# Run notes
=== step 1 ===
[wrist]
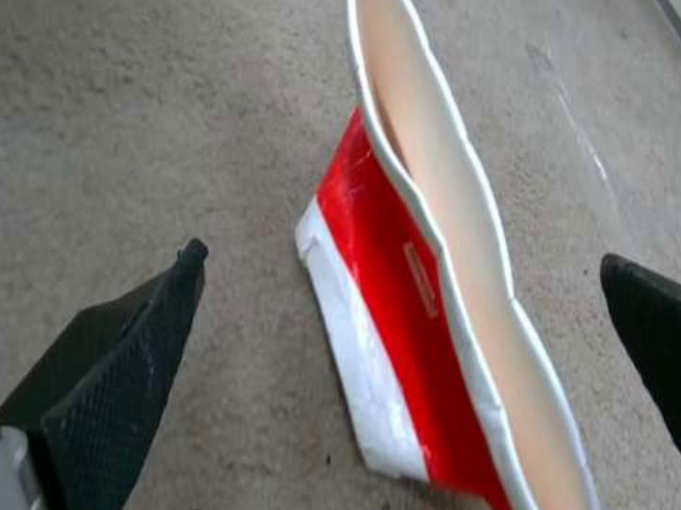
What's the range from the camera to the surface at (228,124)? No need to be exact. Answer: Around 0.22m.
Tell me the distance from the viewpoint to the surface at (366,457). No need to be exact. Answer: Around 0.16m.
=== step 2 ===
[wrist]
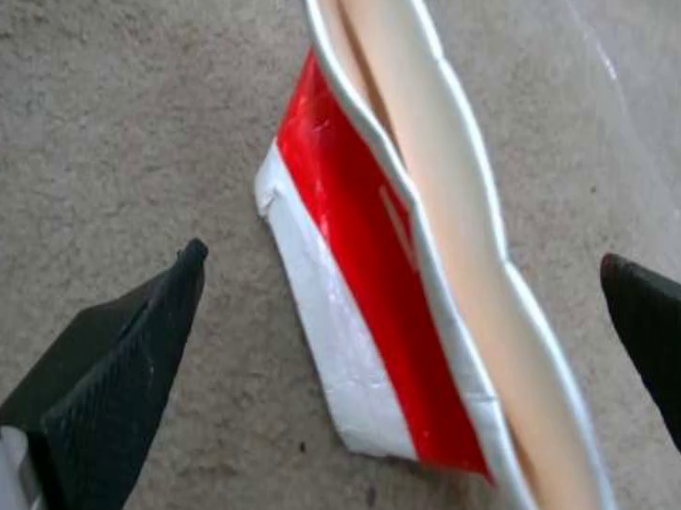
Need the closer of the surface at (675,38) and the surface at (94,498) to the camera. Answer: The surface at (94,498).
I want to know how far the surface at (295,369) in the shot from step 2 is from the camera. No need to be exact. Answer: Around 0.16m.
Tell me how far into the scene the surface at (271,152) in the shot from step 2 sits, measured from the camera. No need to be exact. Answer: Around 0.17m.
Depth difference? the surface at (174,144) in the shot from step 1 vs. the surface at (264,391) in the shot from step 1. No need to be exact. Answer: Around 0.03m.
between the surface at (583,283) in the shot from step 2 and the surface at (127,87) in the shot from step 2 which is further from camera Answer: The surface at (583,283) in the shot from step 2.
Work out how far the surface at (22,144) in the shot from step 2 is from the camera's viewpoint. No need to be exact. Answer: Around 0.15m.
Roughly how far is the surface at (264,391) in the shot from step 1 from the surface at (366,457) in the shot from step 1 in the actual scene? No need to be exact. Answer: Around 0.04m.
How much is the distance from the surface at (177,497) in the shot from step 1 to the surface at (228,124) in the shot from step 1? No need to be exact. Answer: Around 0.13m.
